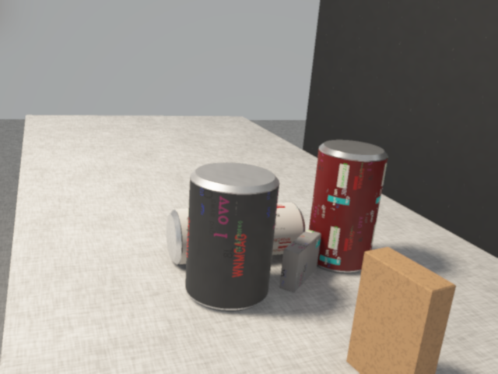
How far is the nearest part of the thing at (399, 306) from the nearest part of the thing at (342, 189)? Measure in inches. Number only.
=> 5
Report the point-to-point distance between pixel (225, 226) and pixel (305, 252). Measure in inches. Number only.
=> 4
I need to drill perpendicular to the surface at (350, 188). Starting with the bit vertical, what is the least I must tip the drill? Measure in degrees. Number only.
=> 90
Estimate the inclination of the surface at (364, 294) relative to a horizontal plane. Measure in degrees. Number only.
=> 90
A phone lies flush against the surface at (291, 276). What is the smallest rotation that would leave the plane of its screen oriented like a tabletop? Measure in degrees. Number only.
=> 90
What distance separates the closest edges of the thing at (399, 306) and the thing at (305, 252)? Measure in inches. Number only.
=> 4
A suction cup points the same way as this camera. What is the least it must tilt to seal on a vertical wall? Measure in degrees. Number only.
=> 18
